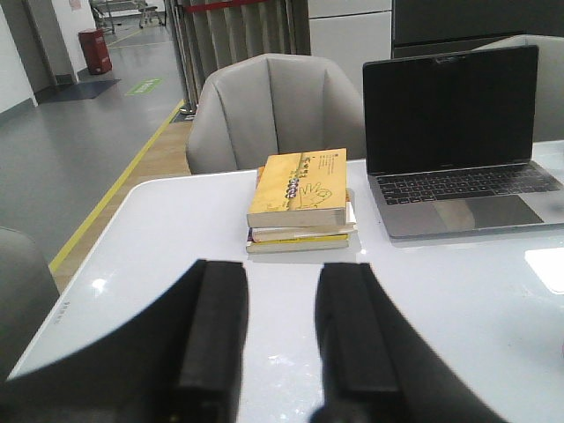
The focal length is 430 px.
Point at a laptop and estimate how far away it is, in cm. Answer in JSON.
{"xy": [449, 118], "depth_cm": 78.1}
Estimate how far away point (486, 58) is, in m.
0.748
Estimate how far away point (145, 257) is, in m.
0.673
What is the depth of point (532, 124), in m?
0.782
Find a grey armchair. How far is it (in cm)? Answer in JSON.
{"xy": [267, 105], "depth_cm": 115.1}
